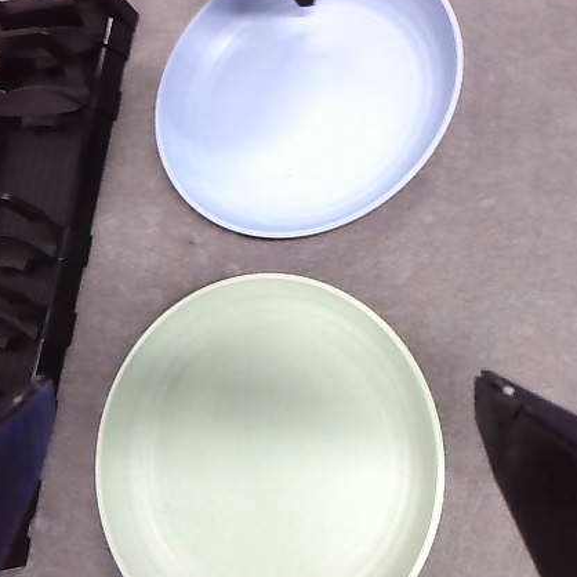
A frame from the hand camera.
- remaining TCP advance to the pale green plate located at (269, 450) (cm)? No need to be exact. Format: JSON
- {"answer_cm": 19}
